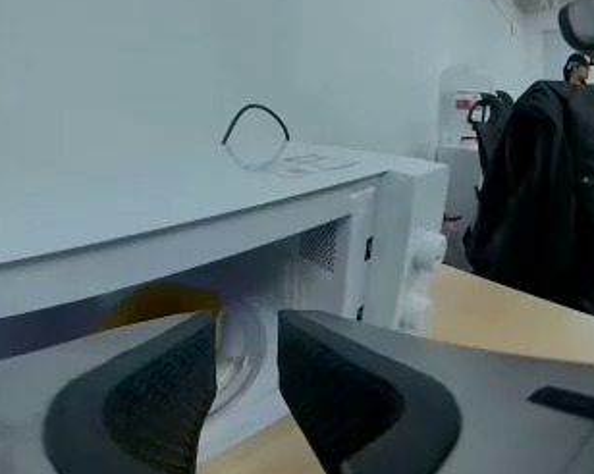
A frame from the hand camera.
the spot at pixel (110, 110) or the spot at pixel (180, 97) nearer to camera
=> spot at pixel (110, 110)
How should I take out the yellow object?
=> Grip gently and pull straight out.
how far is it the container near (147, 307) to the spot at pixel (26, 66)
In inches, please. Number only.
=> 21.2
Depth estimate for the container near (147, 307), please. In inches, please. Number only.
=> 11.7
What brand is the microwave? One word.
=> Unknown
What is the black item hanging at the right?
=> It looks like a piece of black fabric, such as a jacket or bag.
